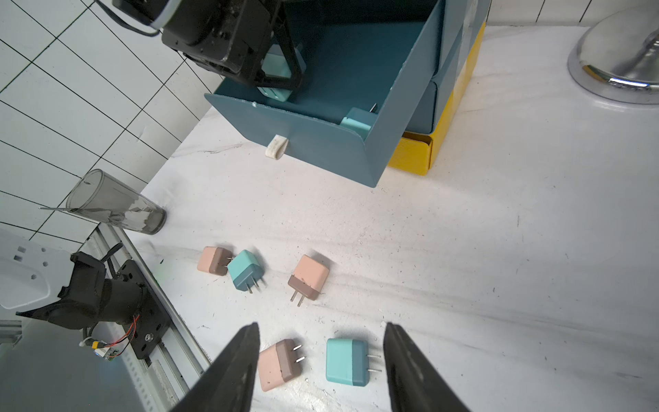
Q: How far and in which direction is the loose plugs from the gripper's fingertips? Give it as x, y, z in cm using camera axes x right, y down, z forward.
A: (2.6, 11.2, 16.3)
